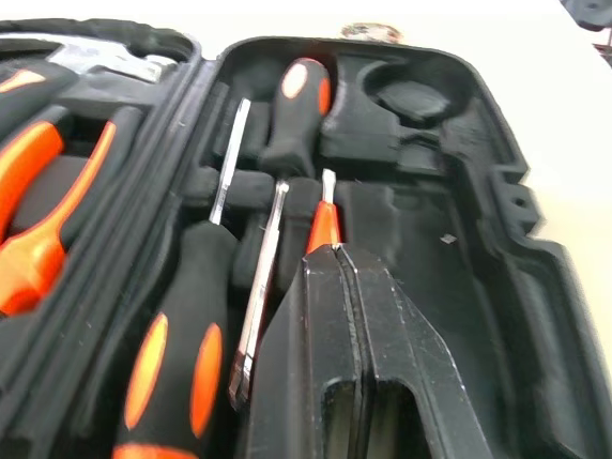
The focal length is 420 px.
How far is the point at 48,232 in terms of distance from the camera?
14.0cm

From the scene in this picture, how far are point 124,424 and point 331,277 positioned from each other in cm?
7.2

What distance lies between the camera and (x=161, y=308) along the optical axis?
0.422 ft

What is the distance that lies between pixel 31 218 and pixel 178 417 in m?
0.100

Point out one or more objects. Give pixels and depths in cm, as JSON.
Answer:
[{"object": "small round roll", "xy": [371, 30], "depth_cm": 28.9}]

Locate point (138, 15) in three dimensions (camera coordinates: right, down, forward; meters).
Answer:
(-0.107, -0.137, 0.268)

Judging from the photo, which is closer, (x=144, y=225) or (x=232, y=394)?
(x=232, y=394)

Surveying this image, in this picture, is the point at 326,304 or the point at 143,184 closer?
the point at 326,304

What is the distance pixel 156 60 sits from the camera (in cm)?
22.8

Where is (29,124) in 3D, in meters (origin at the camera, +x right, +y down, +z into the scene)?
(-0.120, -0.046, 0.181)

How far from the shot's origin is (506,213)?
15.4 cm

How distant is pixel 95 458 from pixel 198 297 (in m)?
0.049

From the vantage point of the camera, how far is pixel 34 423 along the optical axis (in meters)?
0.099

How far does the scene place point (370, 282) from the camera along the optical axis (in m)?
0.071

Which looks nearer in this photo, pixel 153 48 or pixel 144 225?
pixel 144 225

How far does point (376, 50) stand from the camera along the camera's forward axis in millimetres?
232

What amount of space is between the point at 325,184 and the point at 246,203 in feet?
0.106

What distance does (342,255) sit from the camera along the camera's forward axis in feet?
0.270
